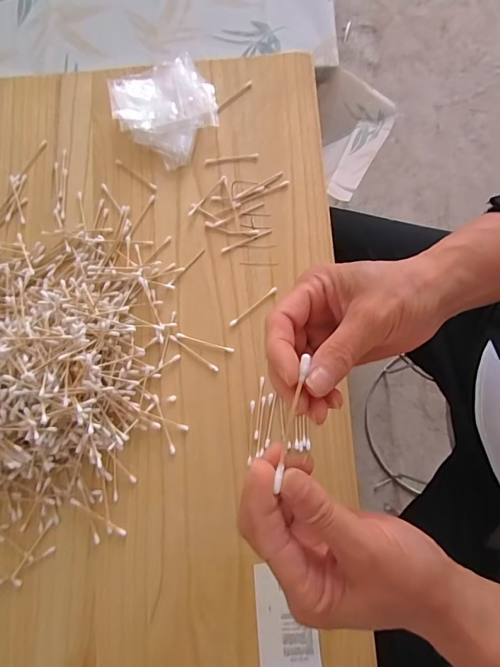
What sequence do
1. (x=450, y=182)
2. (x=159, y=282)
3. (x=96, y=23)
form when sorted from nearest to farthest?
1. (x=159, y=282)
2. (x=96, y=23)
3. (x=450, y=182)

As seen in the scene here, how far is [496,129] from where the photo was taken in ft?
3.436

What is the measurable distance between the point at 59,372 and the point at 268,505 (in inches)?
12.63

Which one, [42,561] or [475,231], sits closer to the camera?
[475,231]

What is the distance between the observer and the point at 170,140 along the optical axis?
1.730 ft

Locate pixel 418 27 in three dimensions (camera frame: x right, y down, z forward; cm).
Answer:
(45.1, -82.2, 109.1)

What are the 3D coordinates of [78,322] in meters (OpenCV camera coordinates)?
(-0.191, -0.012, 0.455)

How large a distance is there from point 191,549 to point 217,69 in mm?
602

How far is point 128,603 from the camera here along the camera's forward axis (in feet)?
1.419

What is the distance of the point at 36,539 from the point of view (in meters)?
0.441

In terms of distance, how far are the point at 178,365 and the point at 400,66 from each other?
3.564 ft

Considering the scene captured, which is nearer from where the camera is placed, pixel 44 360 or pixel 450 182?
pixel 44 360

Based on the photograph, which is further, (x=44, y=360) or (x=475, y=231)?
(x=44, y=360)

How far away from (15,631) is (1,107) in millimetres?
641

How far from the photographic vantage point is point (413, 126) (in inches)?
41.63

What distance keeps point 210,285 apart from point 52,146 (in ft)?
0.952

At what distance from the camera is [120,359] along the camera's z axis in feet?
1.528

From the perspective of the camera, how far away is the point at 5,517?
1.488 ft

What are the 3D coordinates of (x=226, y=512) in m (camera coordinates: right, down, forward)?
(-0.026, 0.199, 0.451)

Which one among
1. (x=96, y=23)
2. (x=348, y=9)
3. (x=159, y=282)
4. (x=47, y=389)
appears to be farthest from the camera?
(x=348, y=9)

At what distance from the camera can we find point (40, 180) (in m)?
0.537

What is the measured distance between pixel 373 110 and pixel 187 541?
69.4 centimetres

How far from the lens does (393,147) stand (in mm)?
1049
